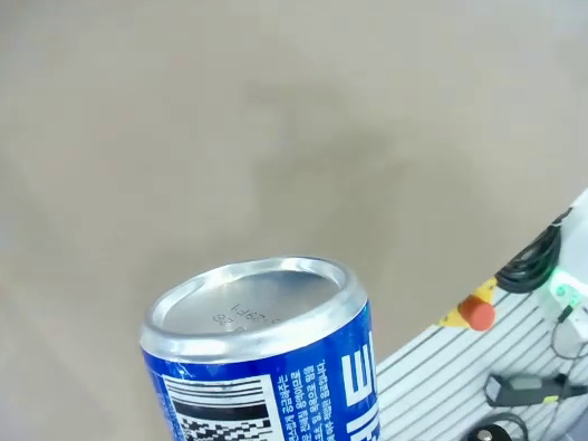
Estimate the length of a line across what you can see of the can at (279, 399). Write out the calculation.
Real span ≈ 4.9 cm
Opposite edges: (162, 410), (376, 390)
Span in the image = √((376 − 162)² + (410 − 390)²) = 215 px
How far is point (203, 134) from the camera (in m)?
0.344
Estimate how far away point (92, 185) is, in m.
0.344
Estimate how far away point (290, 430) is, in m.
0.078
